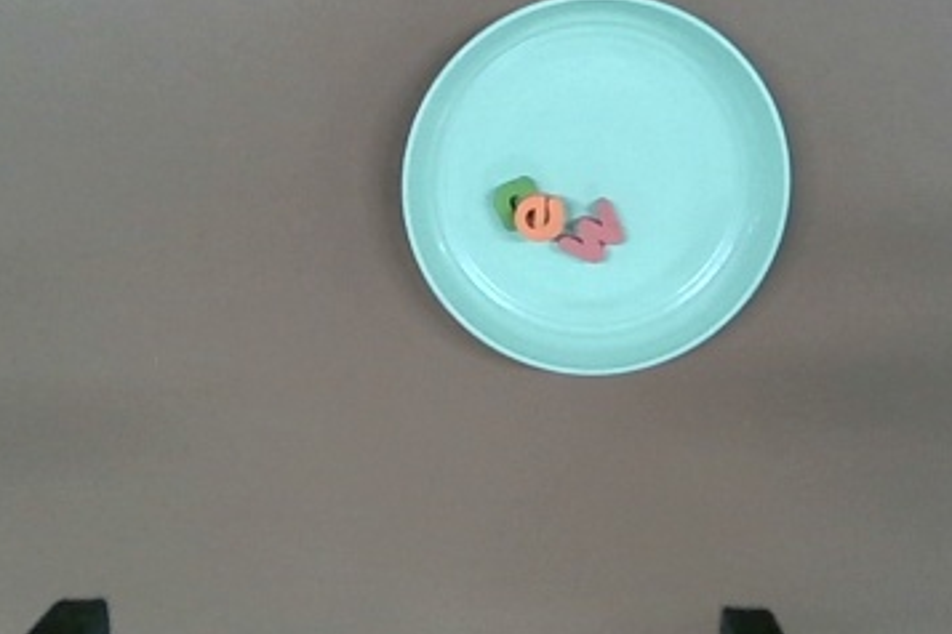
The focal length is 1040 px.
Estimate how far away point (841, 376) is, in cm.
57.3
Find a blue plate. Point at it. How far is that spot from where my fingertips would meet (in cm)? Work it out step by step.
Where the fingertips would meet: pixel (423, 629), depth ≈ 16.4 cm
Blue plate: pixel (612, 97), depth ≈ 53.4 cm
Forward = object depth - fingertip depth = 53.4 - 16.4 = 37.0 cm
Right of the fingertips ≈ 7.3 cm
Down from the fingertips ≈ -14.1 cm
Straight-line distance = sqrt(forward^2 + right^2 + down^2) = sqrt(37.0^2 + 7.3^2 + (-14.1)^2) = 40.3 cm
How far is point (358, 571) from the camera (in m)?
0.61
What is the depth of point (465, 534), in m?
0.60
